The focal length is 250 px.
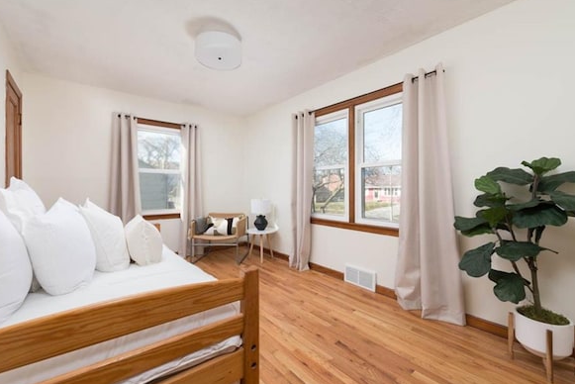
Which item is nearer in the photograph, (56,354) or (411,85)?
(56,354)

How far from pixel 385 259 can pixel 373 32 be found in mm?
2186

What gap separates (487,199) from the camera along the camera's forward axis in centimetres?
168

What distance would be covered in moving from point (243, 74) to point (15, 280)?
106 inches

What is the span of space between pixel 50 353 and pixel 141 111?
3.65 meters

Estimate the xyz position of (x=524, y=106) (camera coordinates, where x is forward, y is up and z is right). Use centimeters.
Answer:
(181, 63, 174)

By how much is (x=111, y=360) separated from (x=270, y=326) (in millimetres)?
1368

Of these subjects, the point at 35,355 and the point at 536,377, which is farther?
the point at 536,377

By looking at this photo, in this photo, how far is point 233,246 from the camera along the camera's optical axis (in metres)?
4.52

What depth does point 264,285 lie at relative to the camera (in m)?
2.89

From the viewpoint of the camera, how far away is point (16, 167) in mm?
2712

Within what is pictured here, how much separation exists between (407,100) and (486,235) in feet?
4.40

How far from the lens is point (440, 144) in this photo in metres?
2.13

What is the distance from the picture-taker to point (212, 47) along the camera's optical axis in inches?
82.6

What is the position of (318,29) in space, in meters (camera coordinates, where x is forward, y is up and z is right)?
(2.11, 1.40, 0.26)

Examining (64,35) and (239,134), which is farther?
(239,134)

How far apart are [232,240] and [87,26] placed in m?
2.95

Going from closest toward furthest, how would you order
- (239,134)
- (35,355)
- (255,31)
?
(35,355) < (255,31) < (239,134)

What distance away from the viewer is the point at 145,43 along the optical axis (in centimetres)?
231

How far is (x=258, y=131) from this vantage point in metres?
4.41

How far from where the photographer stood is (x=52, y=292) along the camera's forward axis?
1195 millimetres

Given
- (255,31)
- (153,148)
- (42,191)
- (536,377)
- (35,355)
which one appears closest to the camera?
(35,355)

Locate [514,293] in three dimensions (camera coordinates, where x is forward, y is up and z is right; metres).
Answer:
(1.50, -0.61, 1.36)
